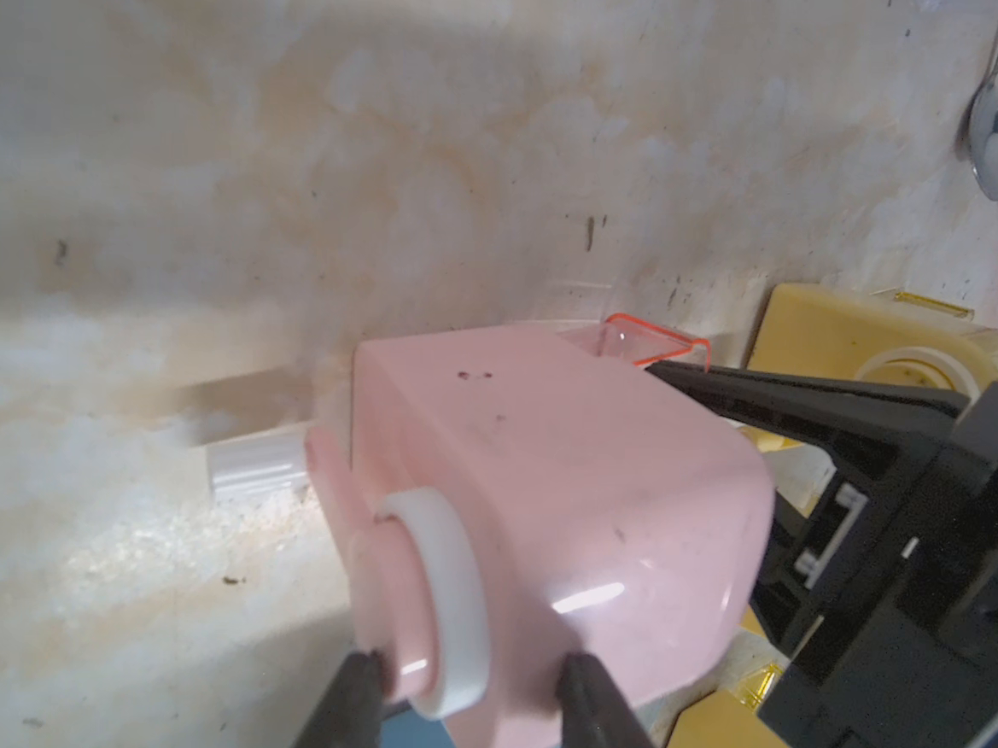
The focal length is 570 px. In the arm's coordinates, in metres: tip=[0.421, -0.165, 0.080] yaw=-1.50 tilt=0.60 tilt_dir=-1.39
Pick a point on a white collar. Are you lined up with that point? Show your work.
White collar: at (439, 603)
Going straight down, the gripper lands at: (445, 658)
Error right in the image ≈ -0.003 m
Error up in the image ≈ 0.016 m
Image right, in the arm's axes = (cos(yaw), sin(yaw)) = (cos(-1.50), sin(-1.50)) = (0.071, -0.997)
Image up, in the arm's axes = (-sin(yaw), cos(yaw)) = (0.997, 0.071)
Move = error right × image right + error up × image up = -0.003 × (0.071, -0.997) + 0.016 × (0.997, 0.071) = (0.016, 0.004) m
Target = tip + move = (0.421, -0.165) + (0.016, 0.004) = (0.437, -0.161) m
Distance to move = √(0.016² + 0.004²) = 0.016 m
Lined up (within 0.02 m)? 0.016 < 0.02, so yes
